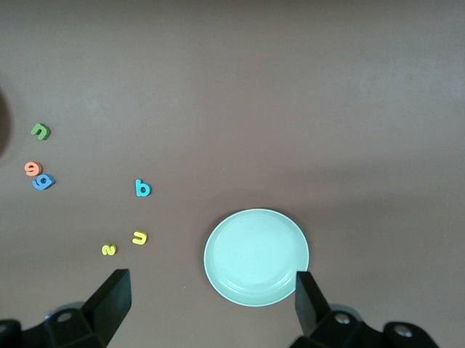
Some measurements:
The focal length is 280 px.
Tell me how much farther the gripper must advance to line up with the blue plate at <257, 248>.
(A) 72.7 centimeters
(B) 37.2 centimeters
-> (B)
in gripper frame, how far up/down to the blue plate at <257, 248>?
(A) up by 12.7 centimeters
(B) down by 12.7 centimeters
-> (B)
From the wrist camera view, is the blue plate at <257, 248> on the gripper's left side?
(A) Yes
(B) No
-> (B)
